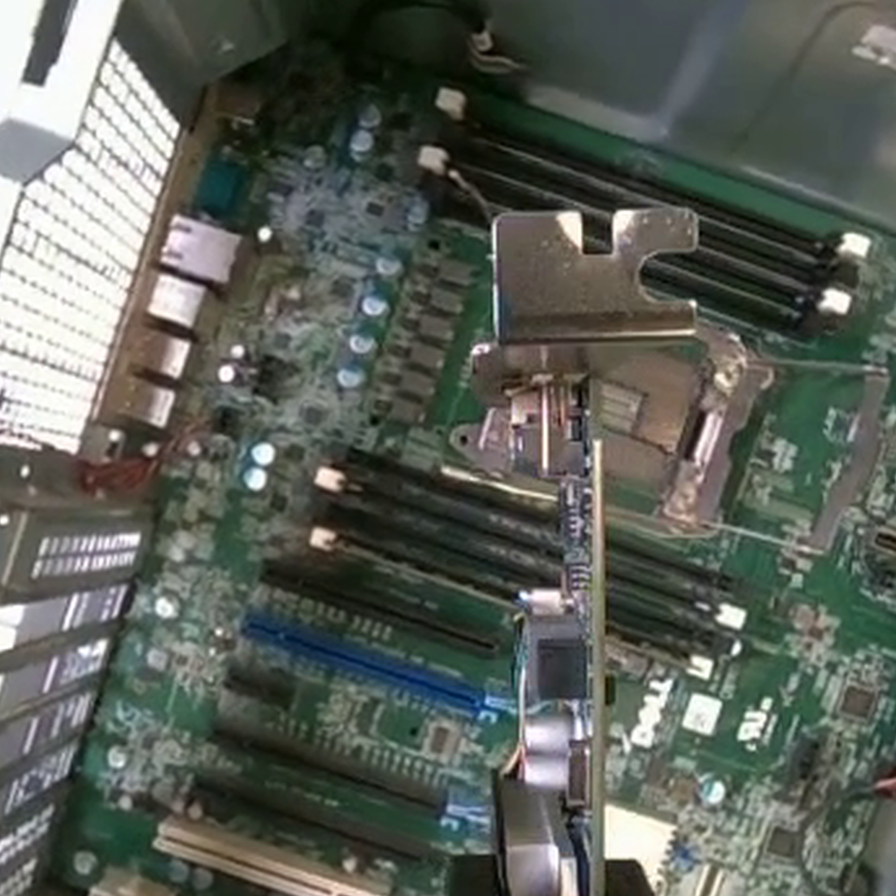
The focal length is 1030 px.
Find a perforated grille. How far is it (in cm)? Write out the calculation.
Pixel: (81, 255)
Endpoints: (13, 443), (132, 63)
Apparent span = √((132 − 13)² + (443 − 63)²) = 398 px
Real span ≈ 10.8 cm
Distance from the camera = focal length × real span ÷ apparent span = 1030 × 10.8 ÷ 398 = 27.9 cm
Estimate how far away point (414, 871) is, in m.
0.38
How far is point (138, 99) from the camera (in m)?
0.29
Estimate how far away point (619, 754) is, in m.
0.37
